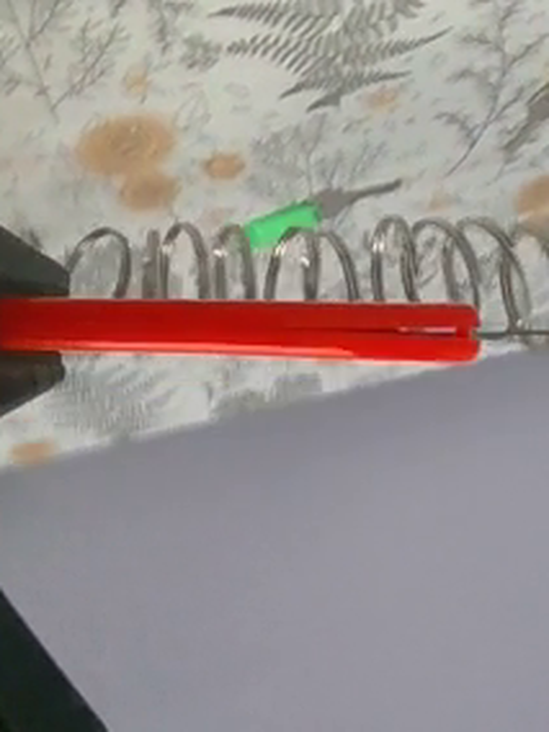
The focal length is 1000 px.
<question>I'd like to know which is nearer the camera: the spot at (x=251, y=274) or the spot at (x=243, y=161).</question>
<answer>The spot at (x=243, y=161)</answer>
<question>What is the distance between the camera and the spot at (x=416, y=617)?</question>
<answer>About 31.4 inches</answer>
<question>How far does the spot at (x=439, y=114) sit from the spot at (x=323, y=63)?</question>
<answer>About 3.3 inches</answer>
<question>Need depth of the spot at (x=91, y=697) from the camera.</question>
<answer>About 30.3 inches</answer>
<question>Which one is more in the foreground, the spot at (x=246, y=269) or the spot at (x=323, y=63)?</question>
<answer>The spot at (x=323, y=63)</answer>
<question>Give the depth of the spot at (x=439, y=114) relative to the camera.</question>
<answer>About 19.4 inches</answer>
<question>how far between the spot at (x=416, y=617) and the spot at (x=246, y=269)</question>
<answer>About 14.3 inches</answer>
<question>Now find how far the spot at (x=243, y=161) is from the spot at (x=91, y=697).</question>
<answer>About 18.7 inches</answer>
